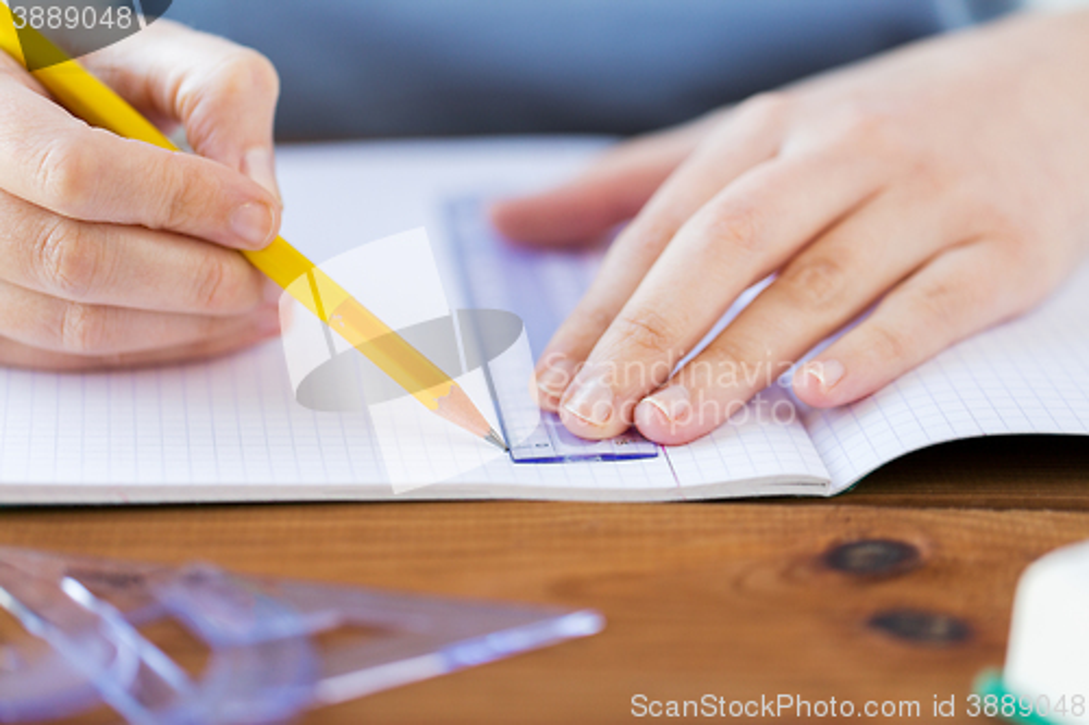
Check whether pixel (843, 564) lies at a greater depth than the transparent ruler. Answer in JSON.
Answer:
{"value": false}
Quick one: depth of pixel (7, 392)? Report lengths in millimeters. Answer in JSON.
Answer:
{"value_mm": 260}
Depth reading at pixel (525, 414)? Report lengths in millimeters. Answer in JSON.
Answer:
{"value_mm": 258}
For the log: distance between pixel (883, 382) and the transparent ruler at (541, 321)? Report lengths in millimeters. Answer in JSON.
Answer:
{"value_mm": 72}
